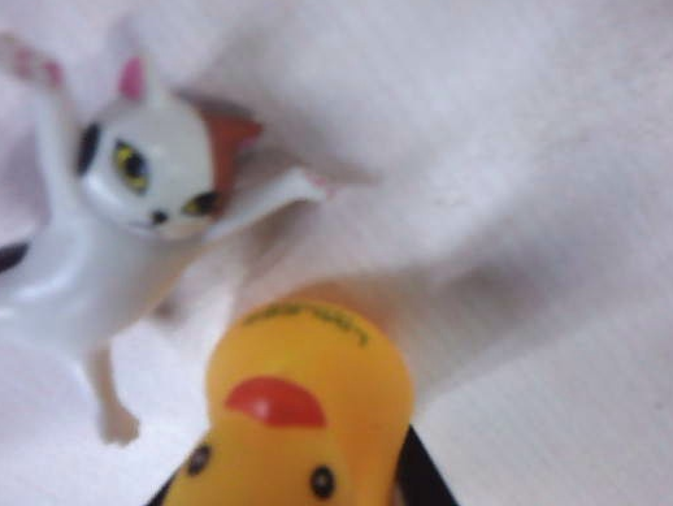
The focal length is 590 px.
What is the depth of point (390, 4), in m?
0.078
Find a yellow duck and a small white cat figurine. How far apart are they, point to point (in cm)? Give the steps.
Yellow duck: pixel (296, 415), depth ≈ 7.1 cm
Small white cat figurine: pixel (122, 220), depth ≈ 7.2 cm
Gap in the image plane ≈ 3.1 cm
Depth gap = 7.2 - 7.1 = 0.1 cm
Straight-line distance = √(gap in the image plane² + depth gap²) = √(3.1² + 0.1²) = 3.1 cm
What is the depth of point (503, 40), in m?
0.080
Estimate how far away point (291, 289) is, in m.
0.099
